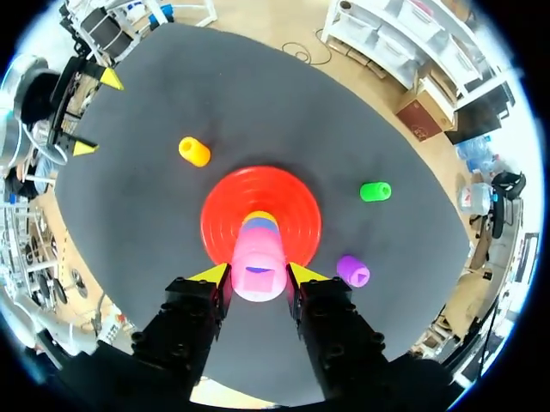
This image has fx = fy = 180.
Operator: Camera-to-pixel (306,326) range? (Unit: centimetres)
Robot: It's roughly 6.5 cm from the lens.
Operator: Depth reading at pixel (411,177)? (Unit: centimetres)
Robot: Close to 25.2 cm.
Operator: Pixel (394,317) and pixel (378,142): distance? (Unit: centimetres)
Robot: That's roughly 35.8 cm.
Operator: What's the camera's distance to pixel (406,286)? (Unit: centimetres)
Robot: It's roughly 25.1 cm from the lens.
